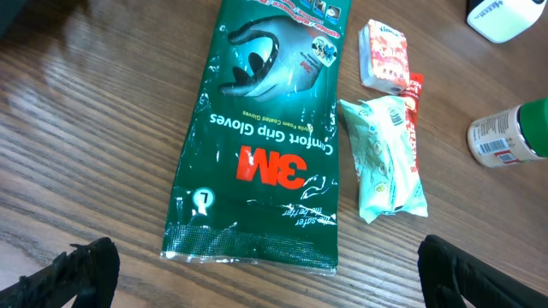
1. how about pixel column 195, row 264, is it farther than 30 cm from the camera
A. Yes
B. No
B. No
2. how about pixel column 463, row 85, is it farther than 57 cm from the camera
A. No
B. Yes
A. No
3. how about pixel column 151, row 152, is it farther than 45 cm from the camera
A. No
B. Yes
A. No
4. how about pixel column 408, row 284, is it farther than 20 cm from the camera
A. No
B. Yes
B. Yes
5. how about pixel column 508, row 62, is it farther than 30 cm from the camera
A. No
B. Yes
B. Yes
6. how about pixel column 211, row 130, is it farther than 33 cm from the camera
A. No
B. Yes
A. No
